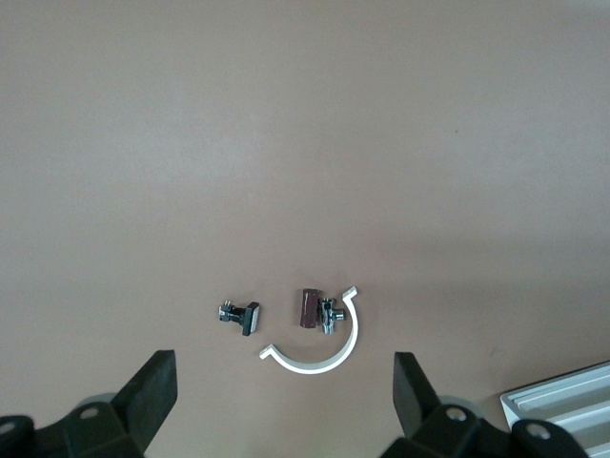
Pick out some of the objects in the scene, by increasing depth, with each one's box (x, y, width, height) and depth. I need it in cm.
- dark brown cylinder: [300, 288, 20, 40]; 60.9 cm
- black metal connector: [219, 301, 41, 35]; 61.0 cm
- white plastic tray: [500, 362, 110, 96]; 61.2 cm
- white curved plastic part: [259, 286, 99, 88]; 62.8 cm

